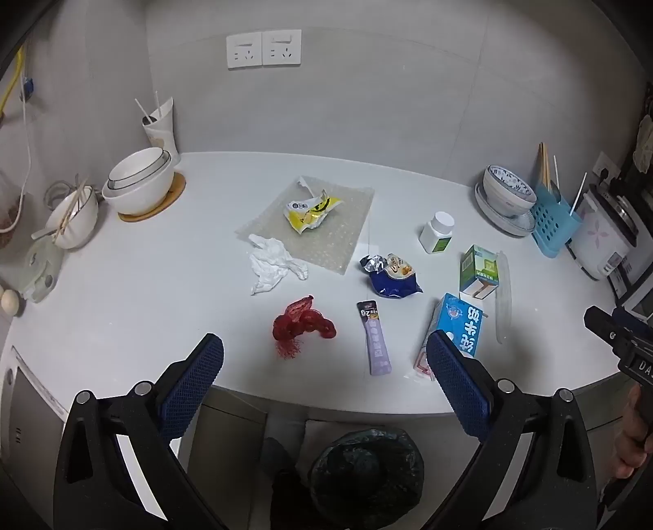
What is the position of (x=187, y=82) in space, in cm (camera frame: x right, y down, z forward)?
(-33.4, -45.4, 42.1)

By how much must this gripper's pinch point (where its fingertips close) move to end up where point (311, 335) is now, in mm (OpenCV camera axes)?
(-16, 50, 176)

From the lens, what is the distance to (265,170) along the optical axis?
0.533 m

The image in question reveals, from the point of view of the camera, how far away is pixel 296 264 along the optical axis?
35.8 cm

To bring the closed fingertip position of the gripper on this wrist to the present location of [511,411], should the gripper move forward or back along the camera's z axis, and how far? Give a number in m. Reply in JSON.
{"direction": "back", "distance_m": 0.082}

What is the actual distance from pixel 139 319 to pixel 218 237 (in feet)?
0.625

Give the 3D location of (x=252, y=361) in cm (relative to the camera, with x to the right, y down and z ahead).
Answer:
(-8.7, 11.4, 28.0)

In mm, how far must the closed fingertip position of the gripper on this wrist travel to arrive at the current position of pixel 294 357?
176

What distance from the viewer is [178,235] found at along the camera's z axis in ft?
1.304

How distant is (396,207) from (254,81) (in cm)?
42.7

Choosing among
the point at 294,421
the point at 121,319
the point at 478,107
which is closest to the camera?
the point at 121,319

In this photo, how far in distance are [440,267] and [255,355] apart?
0.317m

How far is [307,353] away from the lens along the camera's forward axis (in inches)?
11.53

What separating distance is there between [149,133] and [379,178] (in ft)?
1.925

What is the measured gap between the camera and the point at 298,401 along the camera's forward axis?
0.255 metres

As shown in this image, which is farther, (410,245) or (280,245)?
(410,245)

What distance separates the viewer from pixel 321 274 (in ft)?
1.201

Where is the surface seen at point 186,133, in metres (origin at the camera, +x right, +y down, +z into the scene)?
(-0.378, -0.369, 0.540)

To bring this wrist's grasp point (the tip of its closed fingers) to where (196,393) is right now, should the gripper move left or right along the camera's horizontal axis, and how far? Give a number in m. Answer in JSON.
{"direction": "left", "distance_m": 0.047}

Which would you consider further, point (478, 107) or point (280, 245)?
point (478, 107)

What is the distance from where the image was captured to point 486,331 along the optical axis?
0.319m

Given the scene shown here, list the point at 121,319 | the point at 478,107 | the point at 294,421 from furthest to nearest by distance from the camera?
1. the point at 294,421
2. the point at 478,107
3. the point at 121,319

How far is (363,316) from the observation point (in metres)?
0.320

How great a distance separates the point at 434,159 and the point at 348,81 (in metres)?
0.278

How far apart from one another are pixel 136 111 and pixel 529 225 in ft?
3.504

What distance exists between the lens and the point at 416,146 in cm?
51.7

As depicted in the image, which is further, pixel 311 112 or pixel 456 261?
pixel 311 112
